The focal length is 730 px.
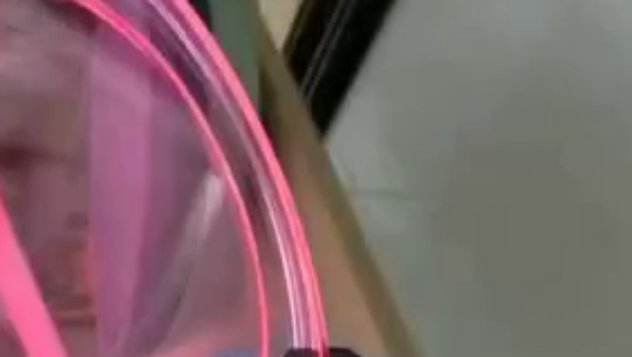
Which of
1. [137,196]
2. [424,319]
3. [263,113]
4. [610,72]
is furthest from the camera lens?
[424,319]

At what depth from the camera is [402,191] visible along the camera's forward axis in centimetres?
46.0

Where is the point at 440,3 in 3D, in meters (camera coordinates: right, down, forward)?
(0.071, -0.100, 0.444)

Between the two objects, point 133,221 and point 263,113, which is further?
point 263,113

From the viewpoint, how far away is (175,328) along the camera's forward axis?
12.8cm

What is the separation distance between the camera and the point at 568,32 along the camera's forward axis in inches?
14.07

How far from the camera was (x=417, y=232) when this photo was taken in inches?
17.42

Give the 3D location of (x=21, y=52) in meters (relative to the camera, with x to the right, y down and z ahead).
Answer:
(-0.060, -0.025, 0.146)

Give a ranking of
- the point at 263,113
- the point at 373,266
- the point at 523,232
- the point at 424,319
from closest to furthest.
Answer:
the point at 373,266, the point at 263,113, the point at 523,232, the point at 424,319

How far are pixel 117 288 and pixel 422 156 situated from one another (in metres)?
0.331

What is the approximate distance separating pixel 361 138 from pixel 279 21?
0.154 m

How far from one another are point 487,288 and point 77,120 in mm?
290

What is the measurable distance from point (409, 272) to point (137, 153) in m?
0.332

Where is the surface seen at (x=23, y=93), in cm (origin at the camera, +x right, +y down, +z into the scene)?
(-6.0, -1.7, 14.6)

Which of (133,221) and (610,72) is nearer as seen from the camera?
(133,221)

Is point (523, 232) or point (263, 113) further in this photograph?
point (523, 232)

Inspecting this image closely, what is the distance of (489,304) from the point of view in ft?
1.260

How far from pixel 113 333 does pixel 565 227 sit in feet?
0.858

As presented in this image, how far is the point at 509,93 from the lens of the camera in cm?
38.8

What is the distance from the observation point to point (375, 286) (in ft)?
0.760

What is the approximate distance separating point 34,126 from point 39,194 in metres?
0.014

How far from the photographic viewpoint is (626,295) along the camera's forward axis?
0.313 metres

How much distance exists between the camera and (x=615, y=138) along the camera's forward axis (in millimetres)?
328
